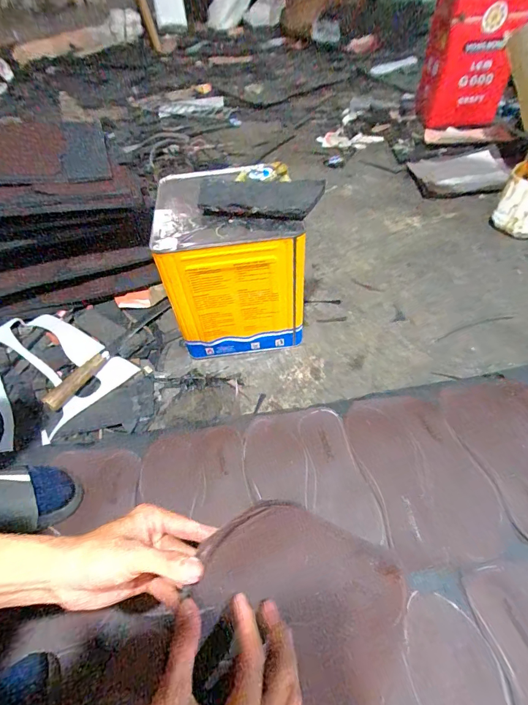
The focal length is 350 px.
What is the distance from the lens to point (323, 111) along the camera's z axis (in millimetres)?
1358

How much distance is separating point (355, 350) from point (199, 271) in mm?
345

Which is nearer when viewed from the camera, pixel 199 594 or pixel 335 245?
pixel 199 594

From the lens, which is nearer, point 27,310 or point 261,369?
point 261,369

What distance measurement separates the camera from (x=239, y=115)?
1.441 meters

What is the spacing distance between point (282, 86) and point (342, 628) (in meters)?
1.825

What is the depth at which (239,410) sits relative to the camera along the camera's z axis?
2.090ft

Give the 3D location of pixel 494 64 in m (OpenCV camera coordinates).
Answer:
(0.706, -0.883, 1.086)

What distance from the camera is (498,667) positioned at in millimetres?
386

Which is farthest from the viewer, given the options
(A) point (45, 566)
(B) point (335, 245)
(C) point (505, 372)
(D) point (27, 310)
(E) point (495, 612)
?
(B) point (335, 245)

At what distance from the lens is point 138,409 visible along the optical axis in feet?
2.122

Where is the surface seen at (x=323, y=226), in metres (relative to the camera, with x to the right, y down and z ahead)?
(0.154, -0.327, 0.921)

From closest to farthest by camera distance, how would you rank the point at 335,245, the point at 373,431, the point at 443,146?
the point at 373,431
the point at 335,245
the point at 443,146

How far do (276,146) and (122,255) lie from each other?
0.808 m

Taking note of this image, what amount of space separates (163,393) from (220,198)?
360 mm

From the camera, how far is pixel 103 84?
1.830m

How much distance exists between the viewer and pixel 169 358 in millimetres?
731

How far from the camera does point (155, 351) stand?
0.740m

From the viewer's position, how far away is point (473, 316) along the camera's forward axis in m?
0.729

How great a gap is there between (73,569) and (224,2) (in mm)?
2503

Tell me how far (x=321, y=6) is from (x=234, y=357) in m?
2.327

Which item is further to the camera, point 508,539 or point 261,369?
point 261,369

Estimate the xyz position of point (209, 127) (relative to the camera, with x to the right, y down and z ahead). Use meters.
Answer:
(-0.221, -0.906, 1.425)
